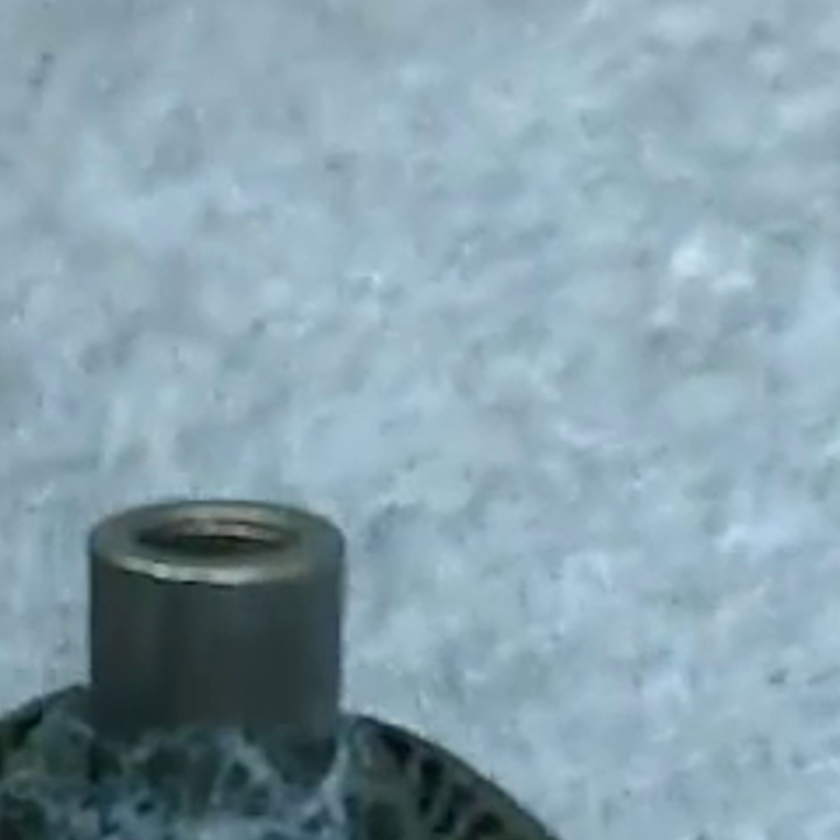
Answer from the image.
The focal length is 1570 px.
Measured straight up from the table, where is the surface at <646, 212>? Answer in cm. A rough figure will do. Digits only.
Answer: 0
